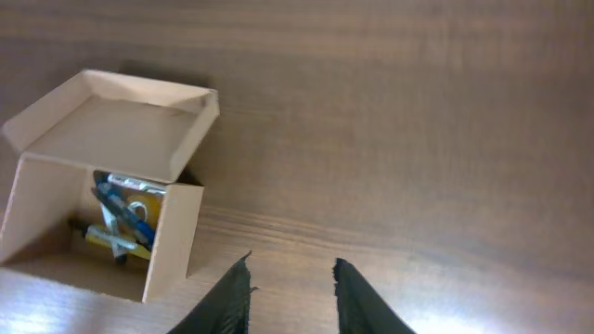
**Report the depth value at the spot at pixel (428, 98). Answer in a sentence.**
The spot at pixel (428, 98) appears at a camera distance of 41.6cm.

**Estimate, in the real 3D scene, the distance from the spot at pixel (438, 68) to the spot at pixel (355, 43). Answer in a sentence.**
The straight-line distance between the spot at pixel (438, 68) and the spot at pixel (355, 43) is 12.1cm.

**distance from camera to the spot at pixel (438, 68)? Answer in a sentence.**
By my estimate, the spot at pixel (438, 68) is 41.8cm from the camera.

**Find the distance between the spot at pixel (561, 225) and the spot at pixel (428, 98). Answer in a sentence.**
The estimated distance from the spot at pixel (428, 98) to the spot at pixel (561, 225) is 23.6cm.

**how far the spot at pixel (57, 58) from the spot at pixel (415, 63)
Answer in a sentence.**
Measured point to point, the spot at pixel (57, 58) and the spot at pixel (415, 63) are 55.1cm apart.

**What's the camera depth reading for the spot at pixel (355, 43)? Answer in a sentence.**
The depth of the spot at pixel (355, 43) is 43.2cm.

**Of the spot at pixel (57, 58) and the spot at pixel (561, 225), which is a longer way from the camera? Answer in a sentence.**
Between the spot at pixel (57, 58) and the spot at pixel (561, 225), the greater distance from the camera belongs to the spot at pixel (57, 58).

